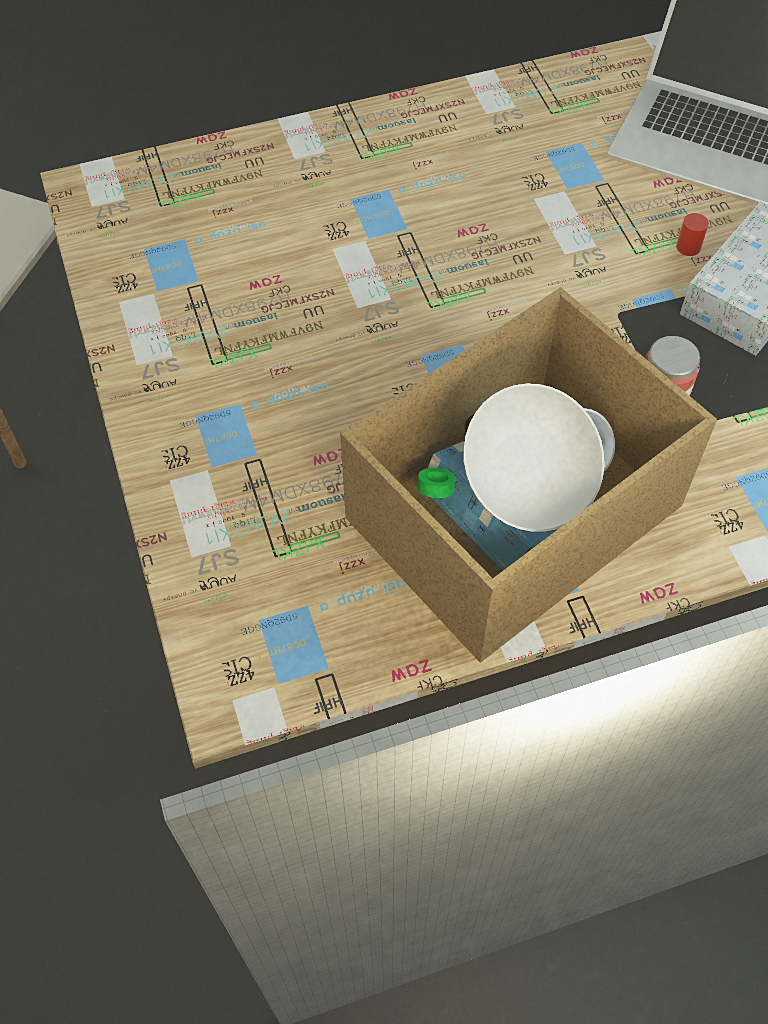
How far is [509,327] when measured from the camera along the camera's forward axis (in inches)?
64.27

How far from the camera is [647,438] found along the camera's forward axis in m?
1.690

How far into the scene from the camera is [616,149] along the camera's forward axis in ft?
6.938

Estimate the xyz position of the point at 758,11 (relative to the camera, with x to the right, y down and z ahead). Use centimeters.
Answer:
(67.2, -89.8, 210.0)

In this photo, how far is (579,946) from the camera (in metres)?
2.216

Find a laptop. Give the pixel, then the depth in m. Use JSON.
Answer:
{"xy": [705, 100], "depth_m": 2.181}

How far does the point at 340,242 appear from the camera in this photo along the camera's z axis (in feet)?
6.614

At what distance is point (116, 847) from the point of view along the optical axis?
231.6 cm

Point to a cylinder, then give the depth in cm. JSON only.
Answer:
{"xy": [692, 234], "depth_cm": 195.4}

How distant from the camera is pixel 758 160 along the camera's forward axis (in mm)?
2097

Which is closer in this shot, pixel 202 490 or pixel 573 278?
pixel 202 490

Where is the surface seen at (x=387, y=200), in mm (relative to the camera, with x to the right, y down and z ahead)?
(6, -551, 2067)

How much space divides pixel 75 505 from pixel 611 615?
150.9 cm

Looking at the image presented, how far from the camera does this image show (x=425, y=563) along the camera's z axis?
5.119 ft

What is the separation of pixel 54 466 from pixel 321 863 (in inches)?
67.45

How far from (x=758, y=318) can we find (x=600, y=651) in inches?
36.89

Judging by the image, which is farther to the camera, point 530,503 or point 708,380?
point 708,380

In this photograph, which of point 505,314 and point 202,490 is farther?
point 505,314

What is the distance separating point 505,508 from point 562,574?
119 mm
